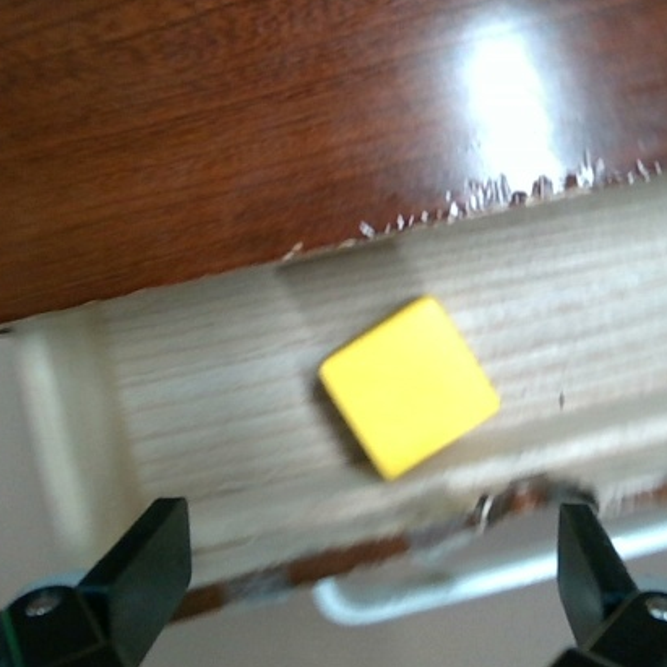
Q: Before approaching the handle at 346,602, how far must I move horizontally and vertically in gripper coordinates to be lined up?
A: left by 1.7 centimeters and down by 7.0 centimeters
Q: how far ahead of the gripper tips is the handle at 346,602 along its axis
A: about 7.0 centimeters
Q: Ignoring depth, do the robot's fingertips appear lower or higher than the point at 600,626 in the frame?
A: higher
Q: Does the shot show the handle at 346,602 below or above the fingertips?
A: below
